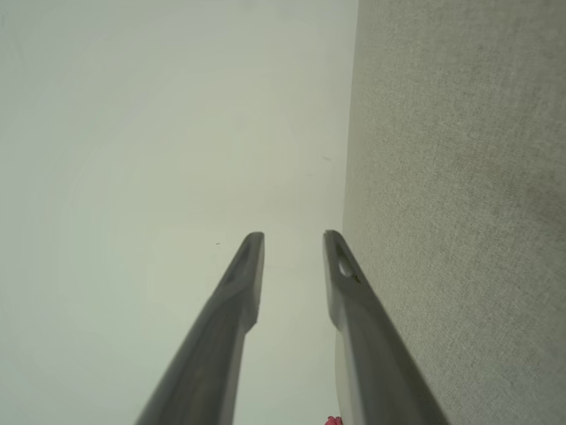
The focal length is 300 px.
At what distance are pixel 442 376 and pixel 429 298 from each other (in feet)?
0.182

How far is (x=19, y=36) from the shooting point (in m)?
0.485

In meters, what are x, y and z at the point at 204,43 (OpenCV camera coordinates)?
(-0.125, -0.272, 0.509)

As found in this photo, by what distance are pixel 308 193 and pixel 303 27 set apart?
0.905 ft

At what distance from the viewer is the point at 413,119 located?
0.705 feet

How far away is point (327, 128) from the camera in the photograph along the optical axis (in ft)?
1.867

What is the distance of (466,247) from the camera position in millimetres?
166

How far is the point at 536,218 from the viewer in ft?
0.401

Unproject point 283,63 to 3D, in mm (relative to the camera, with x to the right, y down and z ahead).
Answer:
(3, -251, 525)

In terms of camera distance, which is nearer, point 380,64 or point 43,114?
point 380,64

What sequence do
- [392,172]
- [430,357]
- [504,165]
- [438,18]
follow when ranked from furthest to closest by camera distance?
[392,172] → [430,357] → [438,18] → [504,165]

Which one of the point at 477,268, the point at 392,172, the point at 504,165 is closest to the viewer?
the point at 504,165

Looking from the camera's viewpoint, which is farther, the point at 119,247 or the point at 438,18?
the point at 119,247

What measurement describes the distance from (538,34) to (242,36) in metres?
0.476

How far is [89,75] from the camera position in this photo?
517 mm

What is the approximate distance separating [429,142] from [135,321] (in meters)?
0.714

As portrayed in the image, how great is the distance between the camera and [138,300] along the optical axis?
0.666 m

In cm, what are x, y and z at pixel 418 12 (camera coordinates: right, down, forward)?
(9.2, -13.6, 20.3)

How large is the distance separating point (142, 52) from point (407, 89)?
1.502ft

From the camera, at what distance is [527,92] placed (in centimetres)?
12.3

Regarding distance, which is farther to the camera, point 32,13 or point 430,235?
point 32,13

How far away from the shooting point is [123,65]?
0.515 metres

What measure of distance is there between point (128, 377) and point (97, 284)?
0.285m
